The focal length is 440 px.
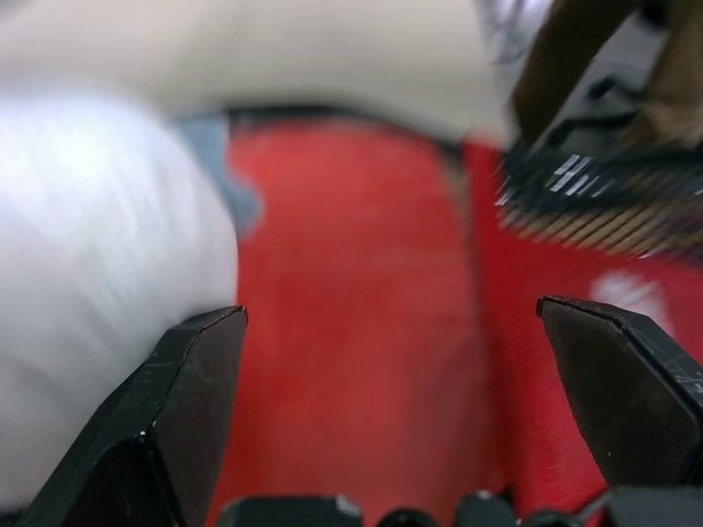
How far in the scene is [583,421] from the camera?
84mm

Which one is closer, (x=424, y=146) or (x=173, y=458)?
(x=173, y=458)

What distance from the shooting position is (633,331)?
0.073 m

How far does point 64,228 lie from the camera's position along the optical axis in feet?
0.233

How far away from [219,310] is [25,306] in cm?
3.6

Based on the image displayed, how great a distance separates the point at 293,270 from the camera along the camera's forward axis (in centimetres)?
13.5

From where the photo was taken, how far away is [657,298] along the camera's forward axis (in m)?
0.117

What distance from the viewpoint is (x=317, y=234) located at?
0.143 meters

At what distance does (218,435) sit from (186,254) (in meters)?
0.037

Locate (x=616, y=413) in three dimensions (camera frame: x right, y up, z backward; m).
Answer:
(0.045, -0.025, -0.073)

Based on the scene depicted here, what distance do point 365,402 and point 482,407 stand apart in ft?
0.103

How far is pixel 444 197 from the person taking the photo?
0.155 m

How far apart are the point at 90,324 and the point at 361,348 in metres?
0.071

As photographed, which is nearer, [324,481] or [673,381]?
[673,381]

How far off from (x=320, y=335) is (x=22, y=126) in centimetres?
8.2

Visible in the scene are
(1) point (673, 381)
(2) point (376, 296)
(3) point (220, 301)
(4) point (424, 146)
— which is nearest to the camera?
(1) point (673, 381)

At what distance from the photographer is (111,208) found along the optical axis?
0.255 ft

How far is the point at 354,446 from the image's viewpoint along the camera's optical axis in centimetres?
10.9

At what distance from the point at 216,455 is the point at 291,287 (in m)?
0.060

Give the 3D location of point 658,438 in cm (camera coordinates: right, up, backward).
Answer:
(4.6, -2.6, -6.4)

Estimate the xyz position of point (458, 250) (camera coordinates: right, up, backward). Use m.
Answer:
(0.035, 0.005, -0.142)

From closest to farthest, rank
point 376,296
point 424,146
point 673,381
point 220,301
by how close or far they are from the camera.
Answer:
point 673,381 < point 220,301 < point 376,296 < point 424,146

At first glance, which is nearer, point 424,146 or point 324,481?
point 324,481
